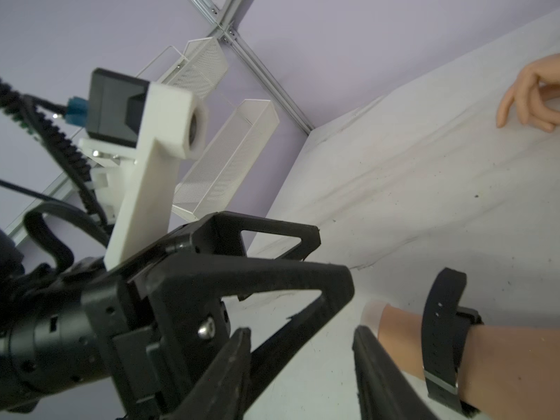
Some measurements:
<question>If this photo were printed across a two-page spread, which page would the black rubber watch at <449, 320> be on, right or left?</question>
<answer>right</answer>
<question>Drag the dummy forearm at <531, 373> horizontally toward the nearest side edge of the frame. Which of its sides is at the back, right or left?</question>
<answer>left</answer>
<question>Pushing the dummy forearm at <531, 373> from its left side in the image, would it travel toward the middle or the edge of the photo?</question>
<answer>the edge</answer>
